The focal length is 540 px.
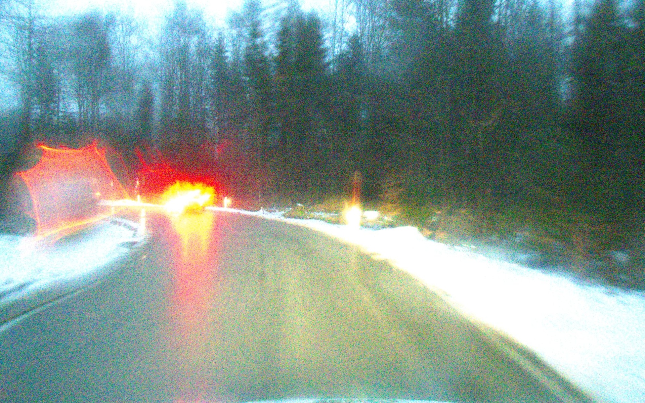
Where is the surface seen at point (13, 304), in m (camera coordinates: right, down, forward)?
(-4.49, 1.44, 7.75)

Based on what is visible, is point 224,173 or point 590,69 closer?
point 590,69

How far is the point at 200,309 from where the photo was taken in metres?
7.26

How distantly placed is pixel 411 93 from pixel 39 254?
769 inches

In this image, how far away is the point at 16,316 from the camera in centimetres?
704

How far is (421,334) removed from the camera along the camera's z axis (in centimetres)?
599

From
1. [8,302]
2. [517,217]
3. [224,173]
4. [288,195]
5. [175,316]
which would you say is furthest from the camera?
[224,173]

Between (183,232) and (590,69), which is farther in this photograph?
(183,232)

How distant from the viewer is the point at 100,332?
614cm

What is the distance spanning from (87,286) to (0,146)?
4226cm

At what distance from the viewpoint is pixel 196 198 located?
35.9 meters

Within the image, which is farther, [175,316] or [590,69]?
[590,69]

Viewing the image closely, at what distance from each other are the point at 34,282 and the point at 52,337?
206 inches

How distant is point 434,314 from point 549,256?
45.4 ft

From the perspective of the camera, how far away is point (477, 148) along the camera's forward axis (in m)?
23.1

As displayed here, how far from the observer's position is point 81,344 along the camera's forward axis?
5756 mm

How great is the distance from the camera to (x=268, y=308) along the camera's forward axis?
723 cm

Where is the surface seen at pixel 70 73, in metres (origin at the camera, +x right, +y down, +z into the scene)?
(-15.12, -7.02, 31.87)

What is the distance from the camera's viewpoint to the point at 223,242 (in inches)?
654

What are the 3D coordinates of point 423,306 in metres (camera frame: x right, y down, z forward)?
(1.31, 1.42, 7.43)

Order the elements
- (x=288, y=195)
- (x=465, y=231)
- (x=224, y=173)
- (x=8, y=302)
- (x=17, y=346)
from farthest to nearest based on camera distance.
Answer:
1. (x=224, y=173)
2. (x=288, y=195)
3. (x=465, y=231)
4. (x=8, y=302)
5. (x=17, y=346)

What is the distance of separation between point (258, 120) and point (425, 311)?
133ft

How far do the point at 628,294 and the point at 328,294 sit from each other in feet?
21.8
